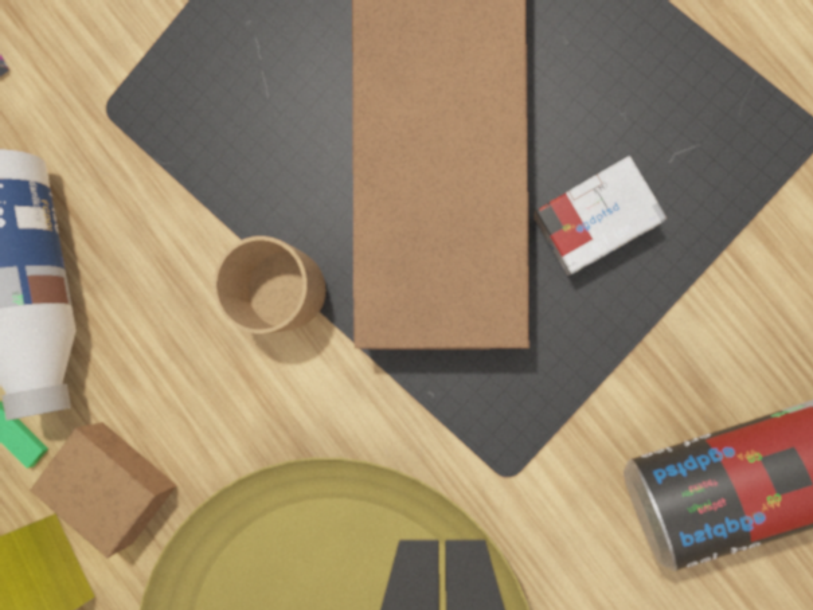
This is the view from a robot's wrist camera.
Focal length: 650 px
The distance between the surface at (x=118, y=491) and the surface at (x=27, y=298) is 109 mm.
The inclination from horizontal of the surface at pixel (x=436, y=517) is 24°.
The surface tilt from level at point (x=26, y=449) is 0°.
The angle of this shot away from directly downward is 9°.
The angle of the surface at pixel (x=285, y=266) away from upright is 90°.
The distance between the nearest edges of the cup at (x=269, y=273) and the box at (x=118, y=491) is 101 mm.
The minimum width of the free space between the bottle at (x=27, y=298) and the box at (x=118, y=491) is 12 mm.
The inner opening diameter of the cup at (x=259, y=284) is 44 mm.
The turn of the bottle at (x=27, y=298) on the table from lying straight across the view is 79°.
